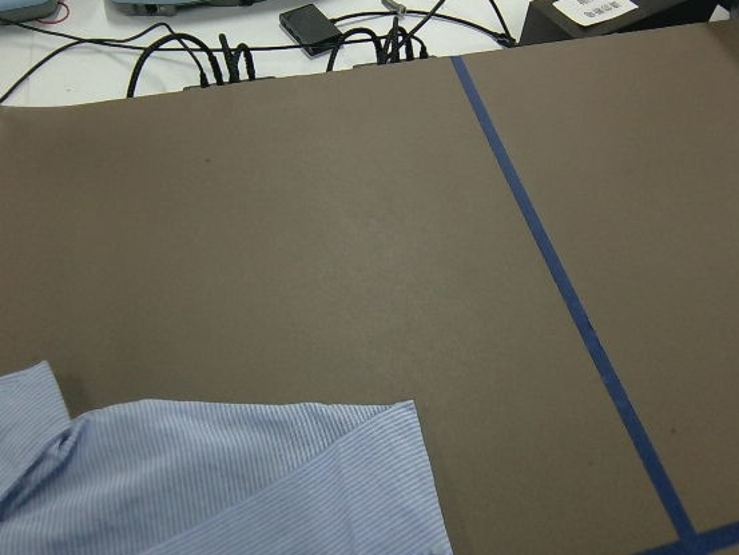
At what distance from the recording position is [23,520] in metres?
0.312

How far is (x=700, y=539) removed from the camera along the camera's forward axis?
317mm

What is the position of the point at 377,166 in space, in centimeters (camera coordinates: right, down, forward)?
(0.6, -8.2, 45.2)

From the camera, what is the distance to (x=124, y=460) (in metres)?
0.330

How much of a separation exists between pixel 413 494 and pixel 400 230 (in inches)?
6.86

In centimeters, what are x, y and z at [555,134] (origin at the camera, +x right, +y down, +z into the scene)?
(14.5, -11.2, 47.7)

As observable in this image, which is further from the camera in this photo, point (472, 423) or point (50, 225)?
point (50, 225)

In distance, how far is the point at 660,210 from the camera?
43.8cm

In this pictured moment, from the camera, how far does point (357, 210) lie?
16.91 inches

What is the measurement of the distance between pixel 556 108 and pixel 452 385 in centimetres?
26.1

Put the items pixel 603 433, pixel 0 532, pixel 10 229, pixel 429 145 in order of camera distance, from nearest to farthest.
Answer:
pixel 0 532, pixel 603 433, pixel 10 229, pixel 429 145

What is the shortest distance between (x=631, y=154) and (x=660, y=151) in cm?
2.5

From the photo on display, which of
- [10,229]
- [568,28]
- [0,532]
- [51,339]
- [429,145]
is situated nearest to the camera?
[0,532]

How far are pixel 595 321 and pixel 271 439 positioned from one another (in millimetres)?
209

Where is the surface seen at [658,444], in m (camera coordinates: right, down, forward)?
(0.161, 0.093, 0.343)

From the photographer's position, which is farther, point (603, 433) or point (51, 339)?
point (51, 339)

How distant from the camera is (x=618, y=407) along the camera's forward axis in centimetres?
35.5

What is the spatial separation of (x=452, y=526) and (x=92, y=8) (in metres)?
0.684

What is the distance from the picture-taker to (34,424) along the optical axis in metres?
0.337

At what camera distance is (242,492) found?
0.321 metres

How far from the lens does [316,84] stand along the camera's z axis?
499 mm

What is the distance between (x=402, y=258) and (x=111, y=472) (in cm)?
20.9

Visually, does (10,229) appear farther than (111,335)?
Yes
